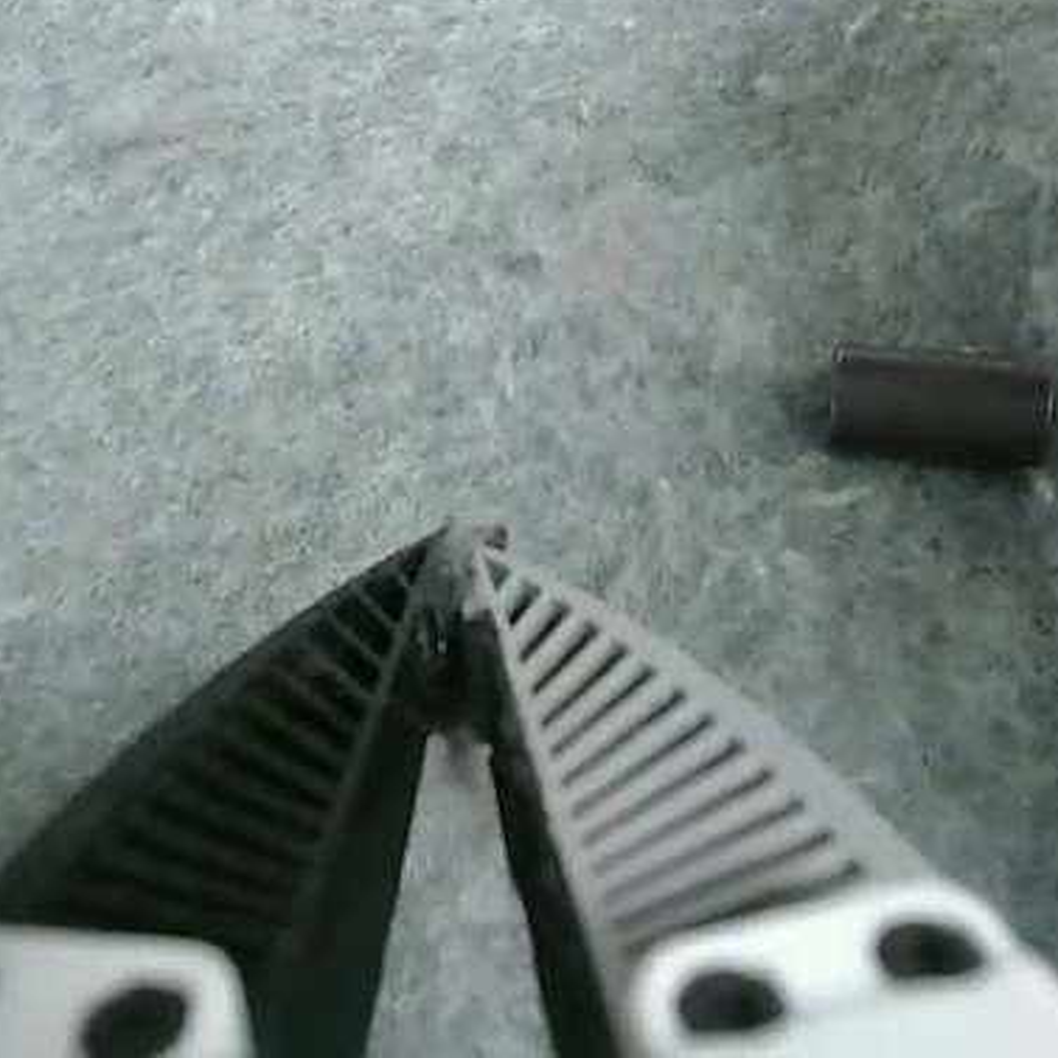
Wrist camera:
Operator: Does the black sleeve fit in 0.81 centimetres of space side to side? Return a boolean.
Robot: False
Operator: how far away is the black sleeve from the camera in this shot
Robot: About 20.5 centimetres
